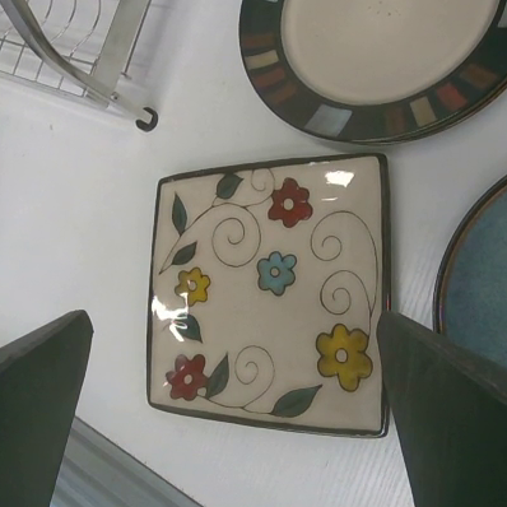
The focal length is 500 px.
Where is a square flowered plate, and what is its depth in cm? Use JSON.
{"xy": [271, 252], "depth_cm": 42.1}
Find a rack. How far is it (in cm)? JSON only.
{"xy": [50, 5], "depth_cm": 58.6}
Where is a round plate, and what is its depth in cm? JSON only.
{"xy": [370, 49], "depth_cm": 37.1}
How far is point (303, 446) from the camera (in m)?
0.40
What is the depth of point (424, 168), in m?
0.37
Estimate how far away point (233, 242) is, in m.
0.44
